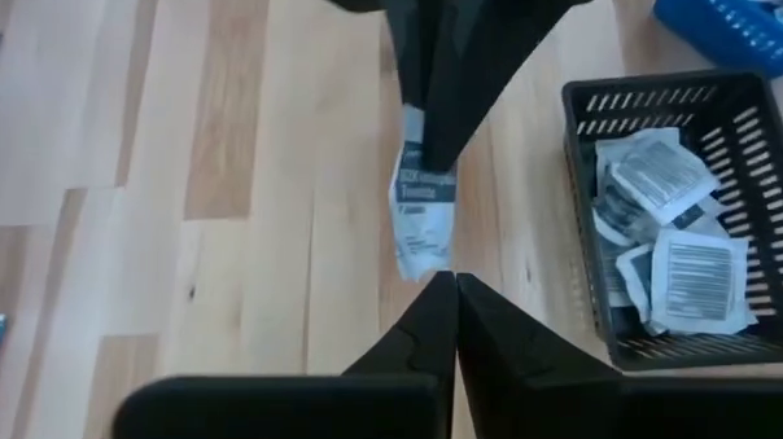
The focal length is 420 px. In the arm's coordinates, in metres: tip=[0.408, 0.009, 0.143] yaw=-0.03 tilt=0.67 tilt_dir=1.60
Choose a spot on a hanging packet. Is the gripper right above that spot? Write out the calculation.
Hanging packet: pixel (424, 215)
Where the gripper would land: (445, 322)
Gap right in the image: about -0.009 m
Gap up in the image: about 0.025 m
Image right, in the arm's axes = (cos(yaw), sin(yaw)) = (cos(-0.03), sin(-0.03)) = (1.000, -0.030)
Image up, in the arm's axes = (-sin(yaw), cos(yaw)) = (0.030, 1.000)
Move = gap right * image right + gap up * image up = -0.009 * (1.000, -0.030) + 0.025 * (0.030, 1.000) = (-0.008, 0.025) m
Goal = tip + move = (0.408, 0.009) + (-0.008, 0.025) = (0.400, 0.034) m
Distance to move = sqrt((-0.008)^2 + 0.025^2) = 0.026 m
Lined up (within 0.02 m)? 0.026 >= 0.02, so no
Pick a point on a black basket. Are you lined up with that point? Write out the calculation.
Black basket: pixel (739, 176)
Where the gripper would land: (445, 322)
Gap right in the image: about 0.172 m
Gap up in the image: about 0.080 m
Image right, in the arm's axes = (cos(yaw), sin(yaw)) = (cos(-0.03), sin(-0.03)) = (1.000, -0.030)
Image up, in the arm's axes = (-sin(yaw), cos(yaw)) = (0.030, 1.000)
Move = gap right * image right + gap up * image up = 0.172 * (1.000, -0.030) + 0.080 * (0.030, 1.000) = (0.174, 0.075) m
Goal = tip + move = (0.408, 0.009) + (0.174, 0.075) = (0.582, 0.084) m
Distance to move = sqrt(0.174^2 + 0.075^2) = 0.189 m
Lined up (within 0.02 m)? 0.189 >= 0.02, so no
